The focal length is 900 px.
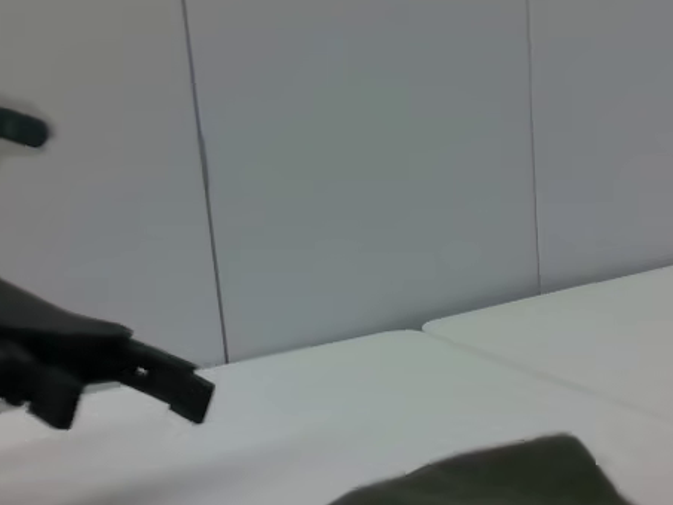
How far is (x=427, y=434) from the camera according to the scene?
0.657 meters

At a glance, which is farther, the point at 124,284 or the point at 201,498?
the point at 124,284

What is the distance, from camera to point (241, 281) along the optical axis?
2.892ft

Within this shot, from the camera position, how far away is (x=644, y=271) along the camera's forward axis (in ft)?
3.663

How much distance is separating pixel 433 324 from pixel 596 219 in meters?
0.264

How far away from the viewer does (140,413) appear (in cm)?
75.5

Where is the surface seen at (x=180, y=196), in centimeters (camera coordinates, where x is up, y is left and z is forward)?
(5.3, 14.7, 84.4)

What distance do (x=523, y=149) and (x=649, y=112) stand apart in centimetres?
18.3

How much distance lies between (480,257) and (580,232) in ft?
0.461

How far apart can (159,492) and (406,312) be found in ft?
1.415

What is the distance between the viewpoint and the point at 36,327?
466mm

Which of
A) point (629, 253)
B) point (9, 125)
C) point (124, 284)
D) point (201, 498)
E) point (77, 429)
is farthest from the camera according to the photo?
point (629, 253)

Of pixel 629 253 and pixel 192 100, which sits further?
pixel 629 253

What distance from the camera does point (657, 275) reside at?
1.084 metres

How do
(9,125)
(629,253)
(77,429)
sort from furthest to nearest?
(629,253)
(77,429)
(9,125)

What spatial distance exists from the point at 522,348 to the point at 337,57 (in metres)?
0.335

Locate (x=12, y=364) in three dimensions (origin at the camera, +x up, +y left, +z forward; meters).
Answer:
(-0.056, 0.162, 0.451)

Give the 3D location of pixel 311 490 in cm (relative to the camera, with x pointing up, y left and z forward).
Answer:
(-15.4, 1.6, 58.0)

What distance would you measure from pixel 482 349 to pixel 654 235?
15.02 inches

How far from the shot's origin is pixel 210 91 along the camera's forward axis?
84.3 centimetres

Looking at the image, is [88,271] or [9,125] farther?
[88,271]

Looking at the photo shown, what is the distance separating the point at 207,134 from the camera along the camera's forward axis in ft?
2.782

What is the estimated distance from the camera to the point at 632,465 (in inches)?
22.55
